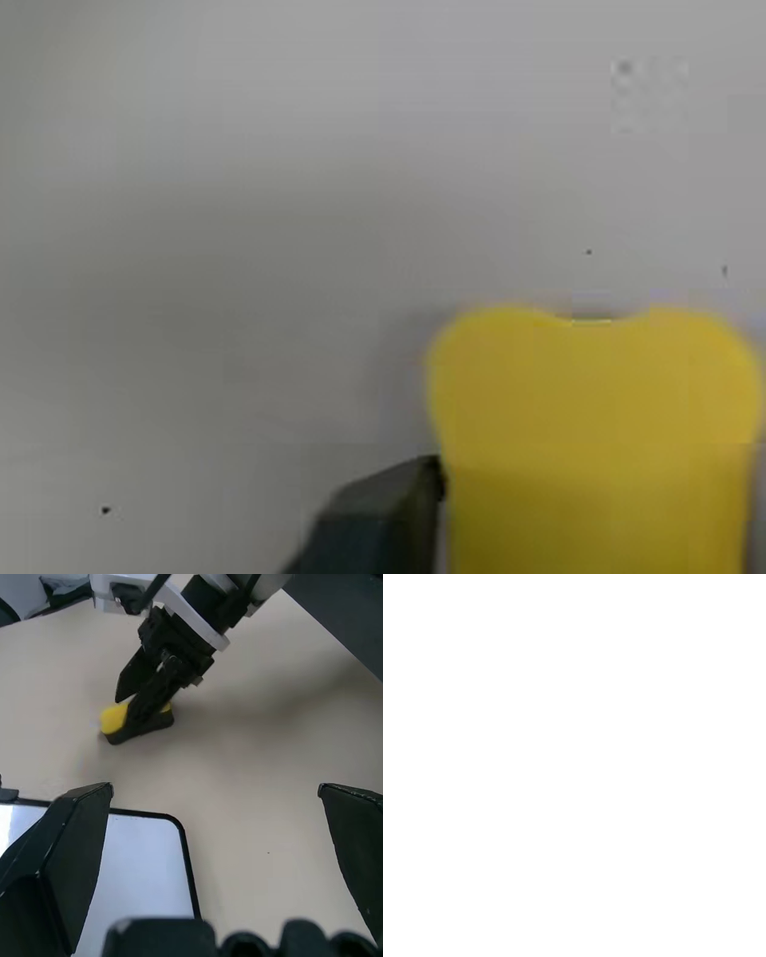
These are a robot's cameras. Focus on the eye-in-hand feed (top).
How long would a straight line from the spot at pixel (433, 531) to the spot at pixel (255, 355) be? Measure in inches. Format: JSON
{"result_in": 1.6}
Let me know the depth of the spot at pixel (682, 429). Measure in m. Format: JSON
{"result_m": 0.098}
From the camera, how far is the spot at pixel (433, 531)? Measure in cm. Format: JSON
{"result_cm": 9.4}
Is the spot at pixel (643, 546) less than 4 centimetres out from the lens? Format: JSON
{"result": false}
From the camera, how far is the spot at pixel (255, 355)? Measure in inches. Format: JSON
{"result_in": 5.0}
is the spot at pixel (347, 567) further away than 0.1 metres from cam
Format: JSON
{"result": false}
